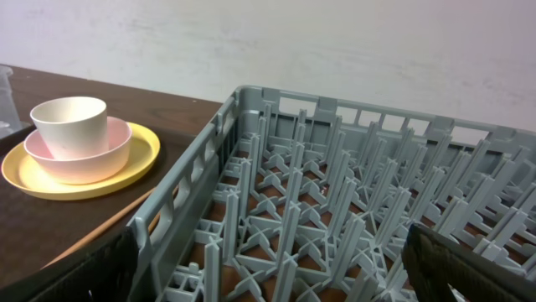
- Would shoving the white cup leftward bring it closer to the middle of the picture?
[A] no
[B] yes
- [A]
- Which direction of camera yaw, left or right, would take the pale pink bowl at x=86, y=170 farther from the middle of the image?
[A] left
[B] right
- [B]
